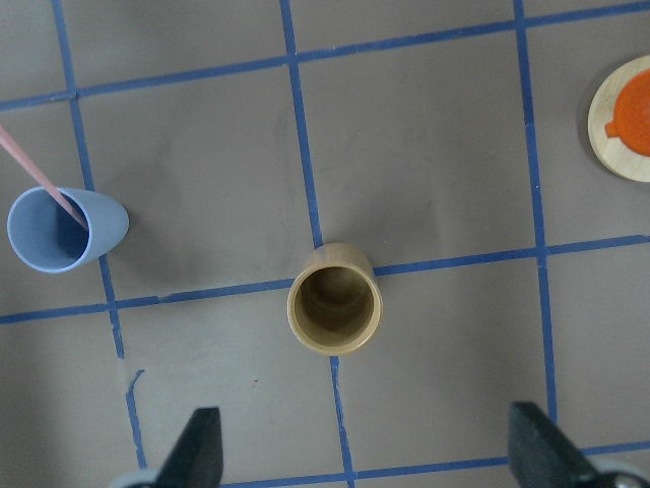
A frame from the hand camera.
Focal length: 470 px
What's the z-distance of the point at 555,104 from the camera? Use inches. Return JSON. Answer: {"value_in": 19.1}
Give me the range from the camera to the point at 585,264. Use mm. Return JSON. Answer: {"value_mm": 509}
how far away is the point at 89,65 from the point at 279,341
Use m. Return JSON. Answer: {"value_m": 0.362}
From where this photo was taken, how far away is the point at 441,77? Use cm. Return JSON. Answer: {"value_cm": 48.6}
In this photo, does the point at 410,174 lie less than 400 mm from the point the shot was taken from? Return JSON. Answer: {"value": false}
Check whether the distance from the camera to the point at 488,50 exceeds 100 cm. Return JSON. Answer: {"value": false}
